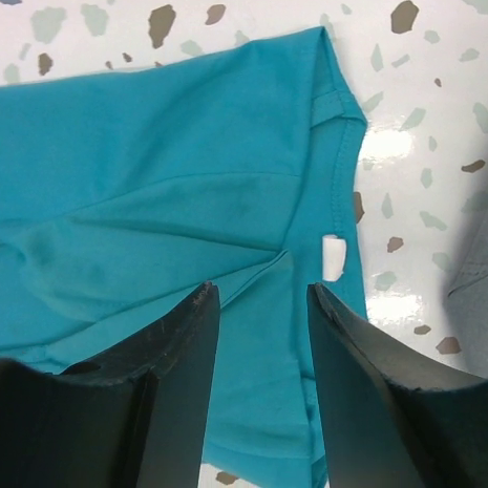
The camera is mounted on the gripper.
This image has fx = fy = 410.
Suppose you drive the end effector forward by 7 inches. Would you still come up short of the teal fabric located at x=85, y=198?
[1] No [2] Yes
[1] No
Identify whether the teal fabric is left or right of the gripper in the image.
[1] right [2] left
[2] left
